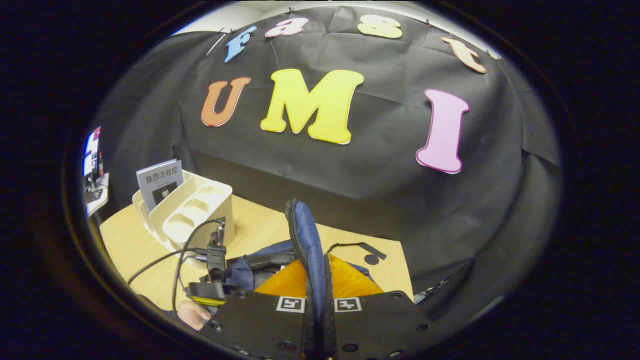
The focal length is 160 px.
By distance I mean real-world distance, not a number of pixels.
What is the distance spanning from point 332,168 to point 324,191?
0.095 metres

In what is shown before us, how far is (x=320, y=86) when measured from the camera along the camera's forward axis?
0.440 metres

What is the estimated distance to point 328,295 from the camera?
78 millimetres

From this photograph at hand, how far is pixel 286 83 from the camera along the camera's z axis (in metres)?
0.469

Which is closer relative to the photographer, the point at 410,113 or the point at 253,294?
the point at 253,294

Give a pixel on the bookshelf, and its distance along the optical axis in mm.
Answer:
[197, 215], 346 mm

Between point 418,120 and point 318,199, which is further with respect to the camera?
point 318,199

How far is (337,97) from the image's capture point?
0.438 meters

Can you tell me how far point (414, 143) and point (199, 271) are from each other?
29.34 inches

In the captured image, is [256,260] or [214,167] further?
[214,167]

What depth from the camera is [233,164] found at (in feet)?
2.143

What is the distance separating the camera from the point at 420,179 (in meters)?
0.430

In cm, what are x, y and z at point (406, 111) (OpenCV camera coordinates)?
(26.6, -28.1, 37.9)

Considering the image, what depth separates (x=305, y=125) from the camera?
0.508 meters

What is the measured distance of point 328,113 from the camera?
0.467 metres

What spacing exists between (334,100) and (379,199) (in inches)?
15.52

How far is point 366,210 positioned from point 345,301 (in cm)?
50.3

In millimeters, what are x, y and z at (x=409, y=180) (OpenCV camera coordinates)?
(283, -52, 445)
